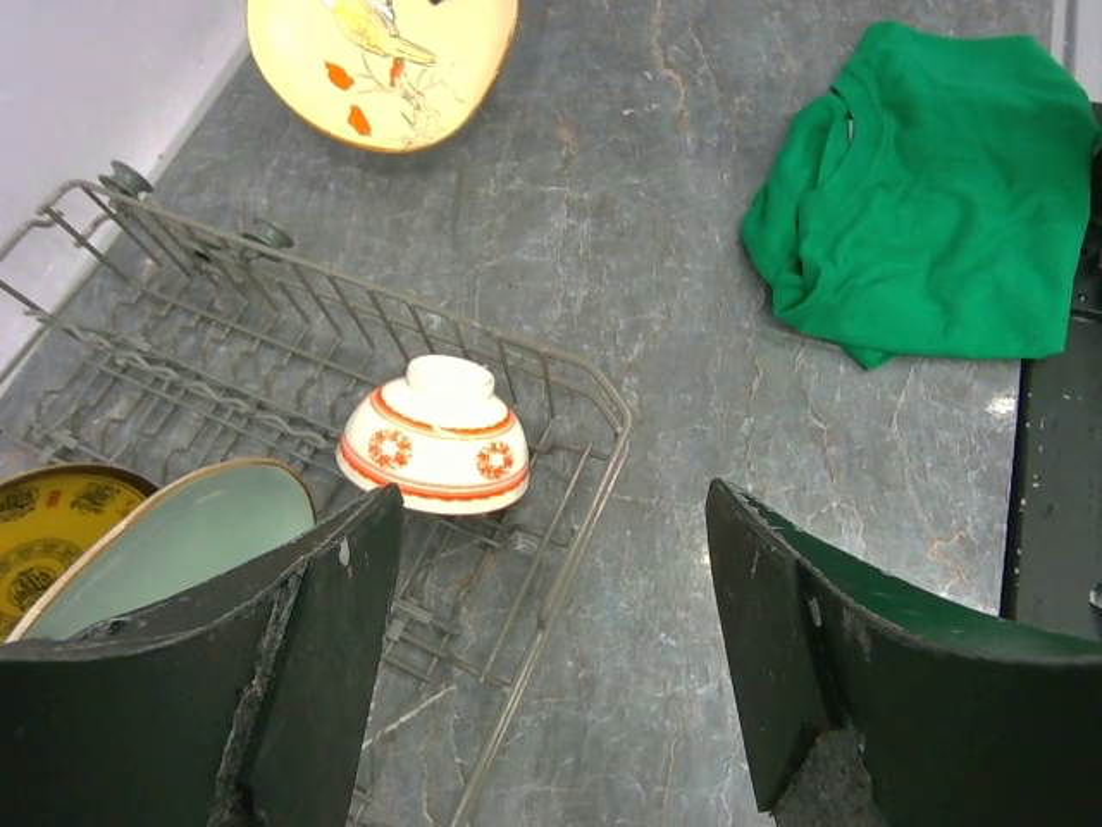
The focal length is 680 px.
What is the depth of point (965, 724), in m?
0.056
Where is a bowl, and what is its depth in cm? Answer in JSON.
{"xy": [434, 435], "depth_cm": 35.5}
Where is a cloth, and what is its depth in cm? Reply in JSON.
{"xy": [916, 219], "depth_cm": 47.8}
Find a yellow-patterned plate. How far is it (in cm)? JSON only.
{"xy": [59, 509], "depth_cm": 36.7}
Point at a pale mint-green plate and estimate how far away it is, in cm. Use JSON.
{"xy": [228, 512], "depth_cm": 32.4}
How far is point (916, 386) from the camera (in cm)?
45.0
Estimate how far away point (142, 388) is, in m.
0.498
